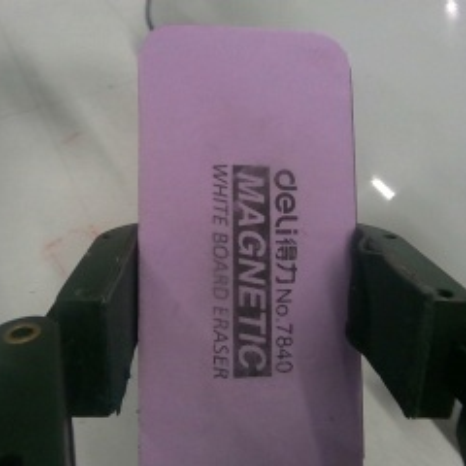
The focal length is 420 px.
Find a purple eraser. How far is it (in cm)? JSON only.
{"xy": [251, 383], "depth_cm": 8.6}
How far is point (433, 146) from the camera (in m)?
0.255
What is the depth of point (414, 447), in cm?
14.8
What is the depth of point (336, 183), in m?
0.090
